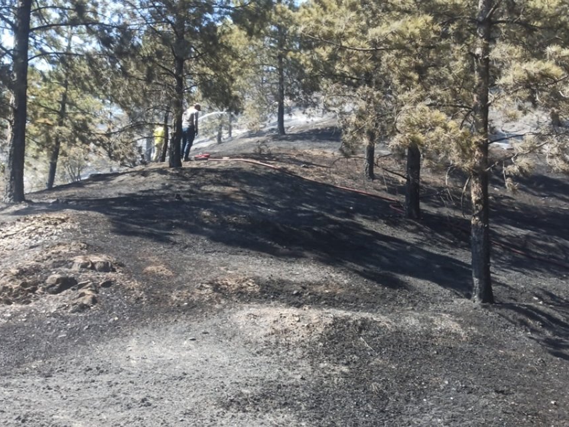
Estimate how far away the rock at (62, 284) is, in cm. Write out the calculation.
Edge pixels: (44, 291), (74, 277)
True size: about 37.8 cm
Size in pixels = sqrt((74 - 44)^2 + (291 - 277)^2) = 33 px
Focal length: about 700 px
Distance from the camera = focal length * true size / size in pixels = 700 * 37.8 / 33 = 801.8 cm
